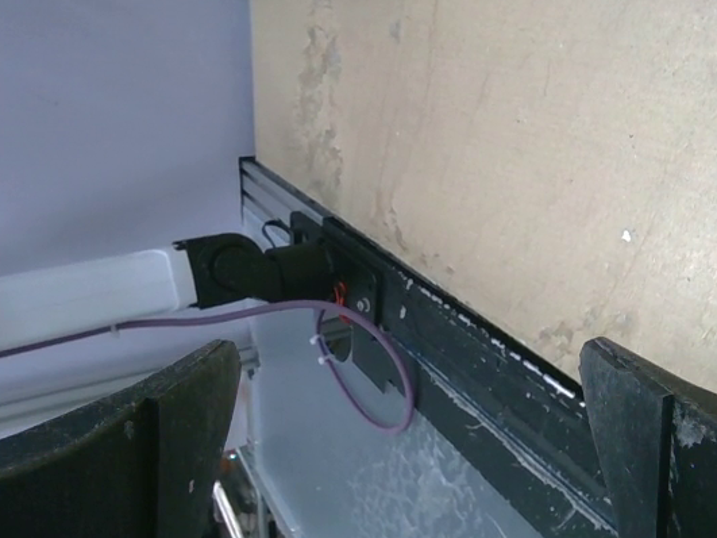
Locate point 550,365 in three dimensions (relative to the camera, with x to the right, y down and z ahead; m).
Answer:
(0.121, 0.061, 0.357)

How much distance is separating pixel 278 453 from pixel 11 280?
0.556 meters

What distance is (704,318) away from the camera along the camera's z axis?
0.842 ft

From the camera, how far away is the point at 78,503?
82 mm

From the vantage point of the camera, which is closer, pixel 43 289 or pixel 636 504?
pixel 636 504

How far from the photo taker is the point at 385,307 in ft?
1.727

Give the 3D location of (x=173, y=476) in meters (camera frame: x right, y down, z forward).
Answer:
(-0.034, 0.039, 0.111)

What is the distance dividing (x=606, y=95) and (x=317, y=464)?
1.997 ft

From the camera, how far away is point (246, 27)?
743mm

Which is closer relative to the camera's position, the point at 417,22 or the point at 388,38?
the point at 417,22

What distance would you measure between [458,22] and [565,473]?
0.299 m

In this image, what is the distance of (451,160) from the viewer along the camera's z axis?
0.413m

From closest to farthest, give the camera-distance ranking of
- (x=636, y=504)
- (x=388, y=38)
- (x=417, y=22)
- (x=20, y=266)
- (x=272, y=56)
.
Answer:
(x=636, y=504) < (x=417, y=22) < (x=388, y=38) < (x=272, y=56) < (x=20, y=266)

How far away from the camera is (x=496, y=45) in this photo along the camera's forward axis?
0.354 meters

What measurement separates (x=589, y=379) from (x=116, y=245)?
0.761 m

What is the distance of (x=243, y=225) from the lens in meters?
0.860

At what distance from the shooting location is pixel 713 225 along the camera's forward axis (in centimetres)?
24.6

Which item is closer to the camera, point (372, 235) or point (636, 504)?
point (636, 504)

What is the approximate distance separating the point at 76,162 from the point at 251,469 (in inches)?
25.09

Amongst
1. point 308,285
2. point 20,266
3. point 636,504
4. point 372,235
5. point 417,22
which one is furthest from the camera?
point 20,266

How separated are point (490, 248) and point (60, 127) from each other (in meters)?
0.565

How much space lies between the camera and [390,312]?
1.711 feet

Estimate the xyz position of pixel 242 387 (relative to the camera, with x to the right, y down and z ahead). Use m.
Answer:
(-0.202, 0.209, 1.046)
